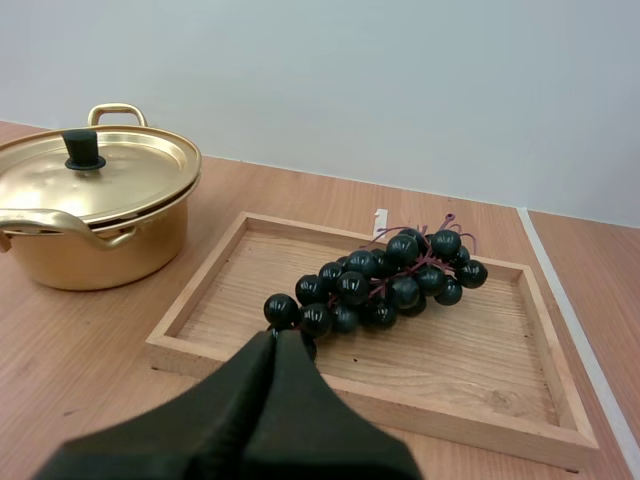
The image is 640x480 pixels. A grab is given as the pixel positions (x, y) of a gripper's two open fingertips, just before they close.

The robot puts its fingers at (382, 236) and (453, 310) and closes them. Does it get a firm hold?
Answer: Yes

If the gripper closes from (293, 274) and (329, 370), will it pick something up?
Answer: No

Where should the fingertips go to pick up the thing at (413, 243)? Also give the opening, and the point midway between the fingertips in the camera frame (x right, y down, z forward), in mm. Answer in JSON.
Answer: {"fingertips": [[380, 242], [408, 325]], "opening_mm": 86, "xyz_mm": [50, 25, 274]}

